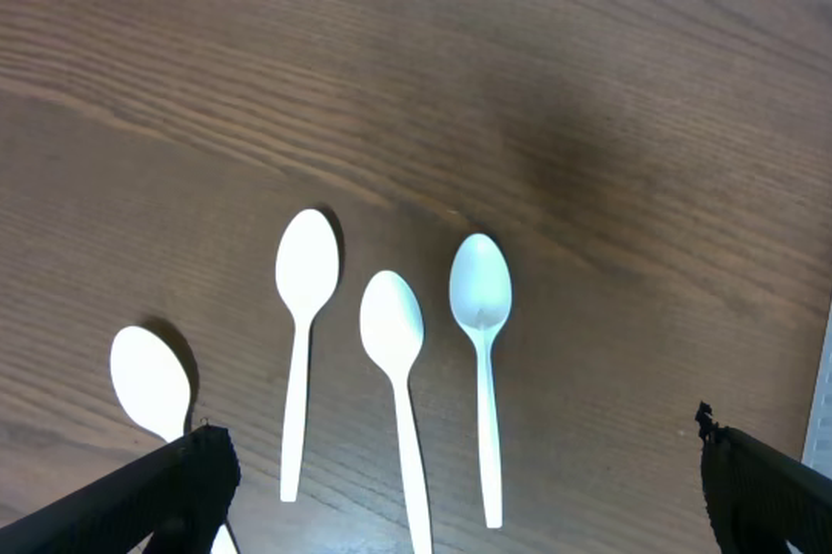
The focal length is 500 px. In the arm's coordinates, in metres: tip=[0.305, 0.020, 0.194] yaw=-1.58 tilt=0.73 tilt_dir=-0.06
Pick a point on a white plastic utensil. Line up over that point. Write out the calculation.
White plastic utensil: pixel (148, 377)
Where the gripper would land: (443, 428)
Offset right in the image ≈ -0.168 m
Offset up in the image ≈ 0.025 m
Image right, in the arm's axes = (cos(yaw), sin(yaw)) = (cos(-1.58), sin(-1.58)) = (-0.009, -1.000)
Image up, in the arm's axes = (-sin(yaw), cos(yaw)) = (1.000, -0.009)
Move = offset right × image right + offset up × image up = -0.168 × (-0.009, -1.000) + 0.025 × (1.000, -0.009) = (0.027, 0.168) m
Target = tip + move = (0.305, 0.020) + (0.027, 0.168) = (0.332, 0.188) m
Distance to move = √(0.027² + 0.168²) = 0.170 m
Lined up before moving (within 0.02 m)? 0.170 ≥ 0.02, so no
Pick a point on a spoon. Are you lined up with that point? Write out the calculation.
Spoon: pixel (481, 293)
Where the gripper would land: (443, 428)
Offset right in the image ≈ 0.021 m
Offset up in the image ≈ 0.078 m
Image right, in the arm's axes = (cos(yaw), sin(yaw)) = (cos(-1.58), sin(-1.58)) = (-0.009, -1.000)
Image up, in the arm's axes = (-sin(yaw), cos(yaw)) = (1.000, -0.009)
Move = offset right × image right + offset up × image up = 0.021 × (-0.009, -1.000) + 0.078 × (1.000, -0.009) = (0.078, -0.022) m
Target = tip + move = (0.305, 0.020) + (0.078, -0.022) = (0.383, -0.002) m
Distance to move = √(0.078² + (-0.022)²) = 0.081 m
Lined up (within 0.02 m)? 0.081 ≥ 0.02, so no
